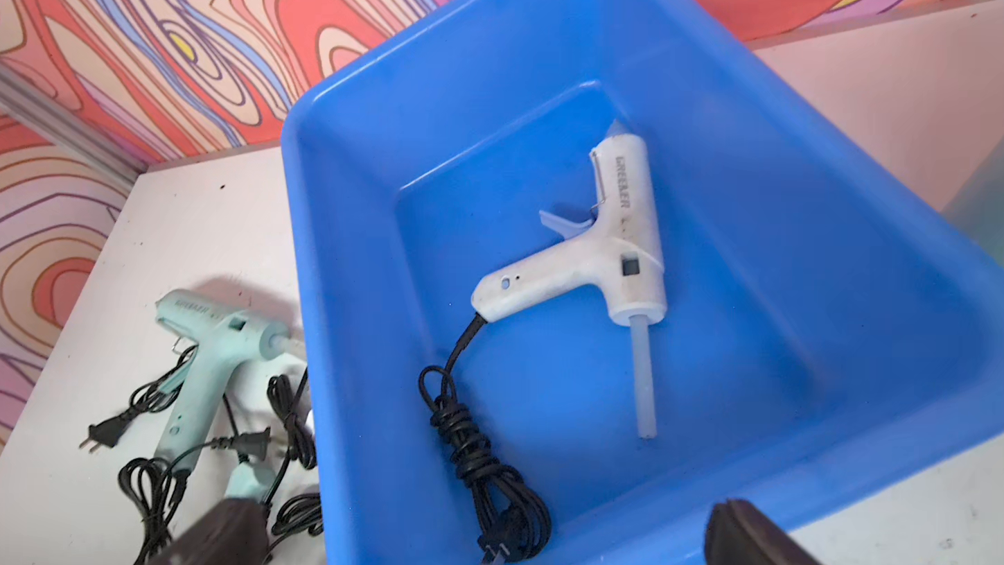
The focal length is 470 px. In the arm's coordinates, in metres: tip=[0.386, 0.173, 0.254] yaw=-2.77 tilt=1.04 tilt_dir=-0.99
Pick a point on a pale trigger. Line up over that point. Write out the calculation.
Pale trigger: pixel (568, 226)
Where the gripper would land: (589, 545)
Offset right in the picture ≈ -0.010 m
Offset up in the picture ≈ 0.213 m
Picture right, in the arm's axes = (cos(yaw), sin(yaw)) = (cos(-2.77), sin(-2.77)) = (-0.932, -0.363)
Picture up, in the arm's axes = (-sin(yaw), cos(yaw)) = (0.363, -0.932)
Move = offset right × picture right + offset up × picture up = -0.010 × (-0.932, -0.363) + 0.213 × (0.363, -0.932) = (0.087, -0.195) m
New position = tip + move = (0.386, 0.173) + (0.087, -0.195) = (0.473, -0.022) m
Distance to move = √(0.087² + (-0.195)²) = 0.214 m
Lined up before moving (within 0.02 m)? 0.214 ≥ 0.02, so no
